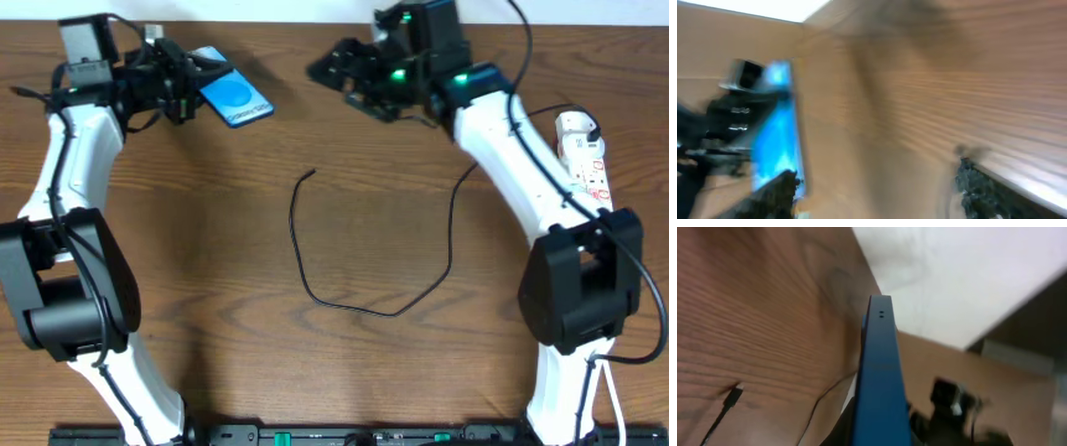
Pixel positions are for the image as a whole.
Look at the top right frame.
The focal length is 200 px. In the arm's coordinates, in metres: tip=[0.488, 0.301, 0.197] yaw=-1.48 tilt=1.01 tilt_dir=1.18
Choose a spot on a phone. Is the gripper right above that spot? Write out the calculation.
Phone: pixel (777, 140)
Going straight down, the gripper lands at: (1023, 139)
Offset right in the image ≈ -0.165 m
Offset up in the image ≈ -0.004 m
Image right, in the arm's axes = (cos(yaw), sin(yaw)) = (cos(-1.48), sin(-1.48)) = (0.091, -0.996)
Image up, in the arm's axes = (-sin(yaw), cos(yaw)) = (0.996, 0.091)
Move = offset right · image right + offset up · image up = -0.165 · (0.091, -0.996) + (-0.004) · (0.996, 0.091) = (-0.019, 0.164) m
Goal = tip + move = (0.488, 0.301) + (-0.019, 0.164) = (0.469, 0.465) m
Distance to move = √((-0.019)² + 0.164²) = 0.165 m
Lined up (within 0.02 m)? 0.165 ≥ 0.02, so no
